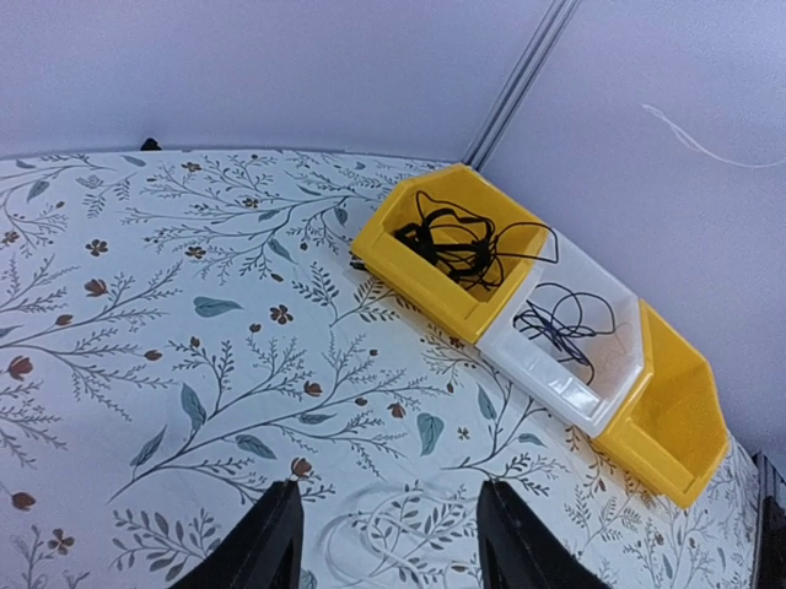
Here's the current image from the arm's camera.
Do you know how far the fingertips are from the yellow bin located at x=667, y=435 (cm)? A rough figure will do.
=> 39
